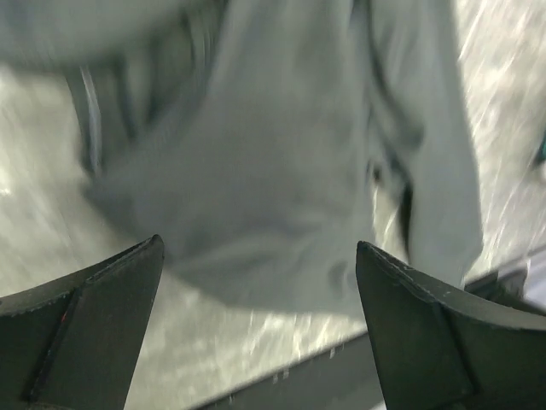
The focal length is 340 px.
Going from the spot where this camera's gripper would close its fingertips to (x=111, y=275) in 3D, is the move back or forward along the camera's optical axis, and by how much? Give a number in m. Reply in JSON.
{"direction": "back", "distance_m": 0.048}

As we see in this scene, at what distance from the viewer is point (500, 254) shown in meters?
0.46

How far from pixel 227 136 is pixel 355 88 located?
0.10 metres

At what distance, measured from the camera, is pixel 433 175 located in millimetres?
316

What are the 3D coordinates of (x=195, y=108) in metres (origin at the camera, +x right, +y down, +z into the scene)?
(-0.041, -0.053, 0.180)

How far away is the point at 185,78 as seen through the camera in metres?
0.17

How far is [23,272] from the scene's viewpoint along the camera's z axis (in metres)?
0.16

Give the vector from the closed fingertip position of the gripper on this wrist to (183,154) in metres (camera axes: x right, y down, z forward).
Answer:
(-0.042, -0.047, 0.034)

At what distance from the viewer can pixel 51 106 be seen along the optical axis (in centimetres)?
14.6

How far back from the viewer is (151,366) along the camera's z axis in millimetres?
213

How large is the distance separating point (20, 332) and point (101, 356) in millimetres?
36

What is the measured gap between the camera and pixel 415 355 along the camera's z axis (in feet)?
0.28

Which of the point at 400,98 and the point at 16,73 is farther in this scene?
the point at 400,98

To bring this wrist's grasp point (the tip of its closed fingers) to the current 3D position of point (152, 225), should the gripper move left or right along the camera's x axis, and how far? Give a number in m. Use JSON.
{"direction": "left", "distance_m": 0.061}

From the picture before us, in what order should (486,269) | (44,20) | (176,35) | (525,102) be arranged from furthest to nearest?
(486,269)
(525,102)
(176,35)
(44,20)

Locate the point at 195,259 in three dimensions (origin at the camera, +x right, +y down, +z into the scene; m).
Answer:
(-0.047, 0.032, 0.207)

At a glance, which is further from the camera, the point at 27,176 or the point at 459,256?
the point at 459,256

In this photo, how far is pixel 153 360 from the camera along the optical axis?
0.697 feet

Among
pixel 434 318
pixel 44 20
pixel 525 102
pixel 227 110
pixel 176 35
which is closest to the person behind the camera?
pixel 434 318

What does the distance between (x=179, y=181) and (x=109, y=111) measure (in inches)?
1.96

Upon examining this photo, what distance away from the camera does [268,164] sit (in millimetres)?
215

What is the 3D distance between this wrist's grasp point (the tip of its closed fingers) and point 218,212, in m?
0.06

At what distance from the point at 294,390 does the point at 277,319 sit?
8.5cm

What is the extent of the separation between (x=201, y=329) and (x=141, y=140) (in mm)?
131

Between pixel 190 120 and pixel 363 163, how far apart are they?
136mm

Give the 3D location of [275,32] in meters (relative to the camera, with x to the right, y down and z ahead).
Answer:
(0.002, -0.101, 0.191)
